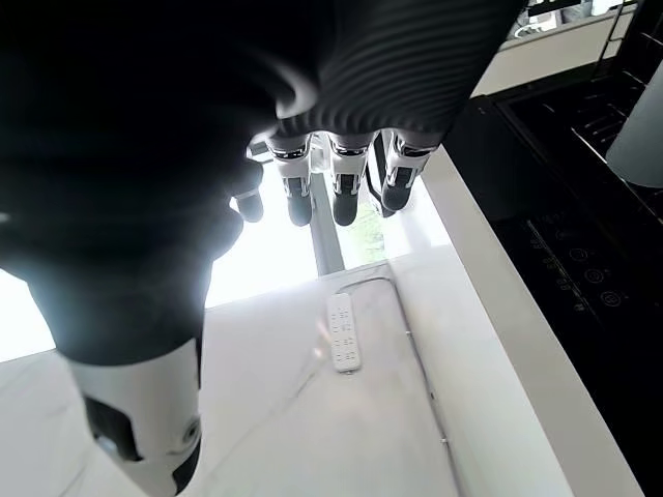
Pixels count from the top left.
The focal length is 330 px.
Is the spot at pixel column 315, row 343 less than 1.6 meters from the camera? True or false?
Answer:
True.
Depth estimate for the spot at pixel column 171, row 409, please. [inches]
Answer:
About 3 inches.
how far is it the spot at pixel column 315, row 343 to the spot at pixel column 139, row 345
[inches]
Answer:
About 31 inches.
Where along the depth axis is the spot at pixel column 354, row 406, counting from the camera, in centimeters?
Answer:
About 75 centimeters.
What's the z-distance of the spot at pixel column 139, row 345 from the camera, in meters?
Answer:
About 0.06 meters.
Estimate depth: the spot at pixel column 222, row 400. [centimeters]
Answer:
About 78 centimeters.
